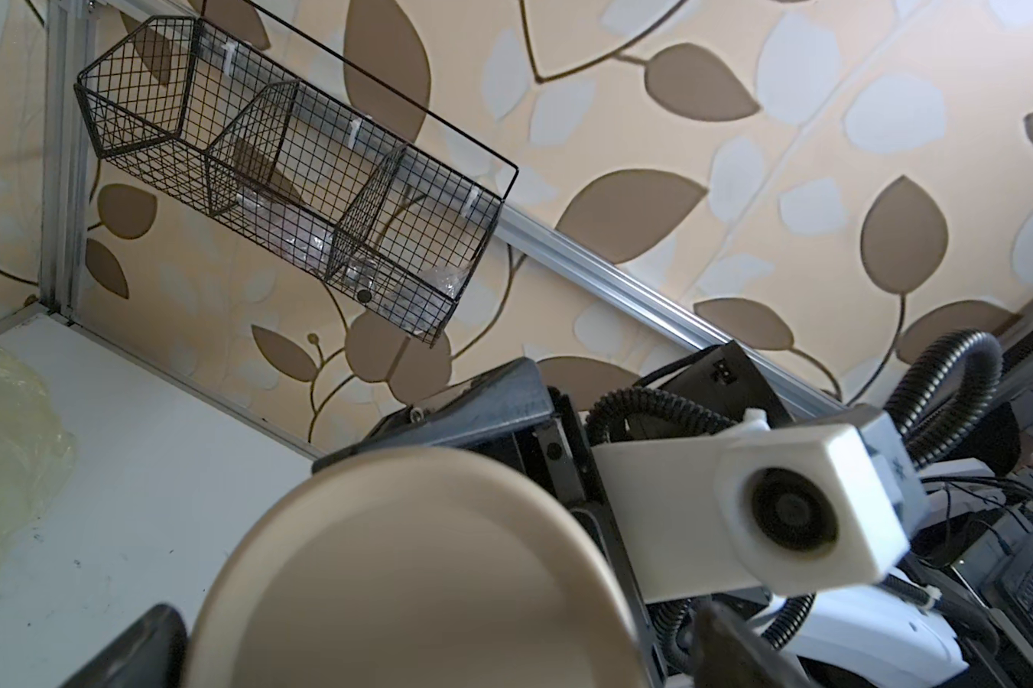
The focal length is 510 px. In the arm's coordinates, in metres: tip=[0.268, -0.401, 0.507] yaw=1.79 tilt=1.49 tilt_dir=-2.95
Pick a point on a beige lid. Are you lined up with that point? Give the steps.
Beige lid: pixel (416, 640)
Where the gripper would land if lowered straight down: (441, 632)
Offset right in the picture ≈ -0.008 m
Offset up in the picture ≈ -0.007 m
Picture right, in the arm's axes = (cos(yaw), sin(yaw)) = (cos(1.79), sin(1.79)) = (-0.217, 0.976)
Picture up, in the arm's axes = (-sin(yaw), cos(yaw)) = (-0.976, -0.217)
Move = offset right × picture right + offset up × picture up = -0.008 × (-0.217, 0.976) + (-0.007) × (-0.976, -0.217) = (0.009, -0.006) m
New position = tip + move = (0.268, -0.401) + (0.009, -0.006) = (0.277, -0.407) m
Length of the move = √(0.009² + (-0.006)²) = 0.011 m
Lined up (within 0.02 m)? 0.011 < 0.02, so yes
